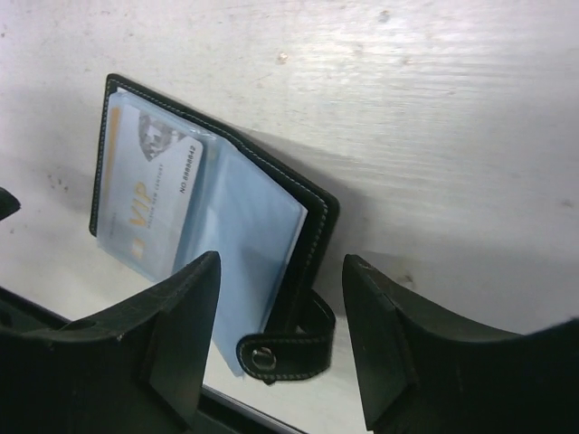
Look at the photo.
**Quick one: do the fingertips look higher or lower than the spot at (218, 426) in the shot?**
The fingertips are higher in the shot.

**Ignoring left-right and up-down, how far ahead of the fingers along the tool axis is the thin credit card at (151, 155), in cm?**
Still 5.7 cm.

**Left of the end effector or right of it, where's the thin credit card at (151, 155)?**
Left, judging by the image.

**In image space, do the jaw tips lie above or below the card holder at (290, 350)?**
The jaw tips appear above the card holder at (290, 350) in the image.

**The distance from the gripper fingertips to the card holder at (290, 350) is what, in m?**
About 0.036 m straight-line.

